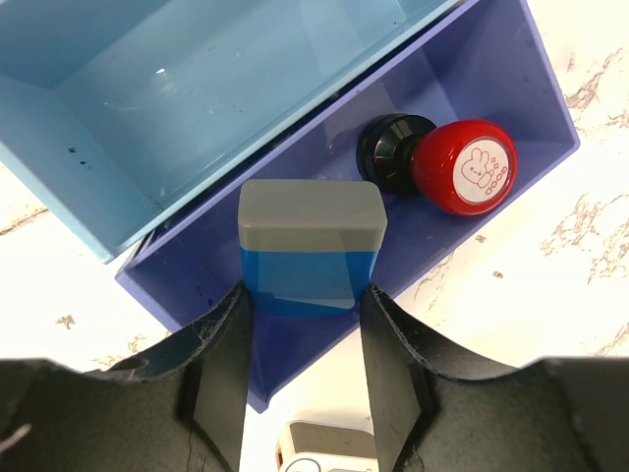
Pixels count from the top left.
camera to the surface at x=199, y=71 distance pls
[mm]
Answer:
179 mm
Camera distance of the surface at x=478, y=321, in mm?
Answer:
249 mm
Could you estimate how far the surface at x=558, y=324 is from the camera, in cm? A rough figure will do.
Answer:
26 cm
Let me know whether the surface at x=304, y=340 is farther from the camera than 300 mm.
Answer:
no
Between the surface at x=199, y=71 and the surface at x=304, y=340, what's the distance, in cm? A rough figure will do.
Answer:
13 cm
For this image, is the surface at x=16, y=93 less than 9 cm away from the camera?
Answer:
no
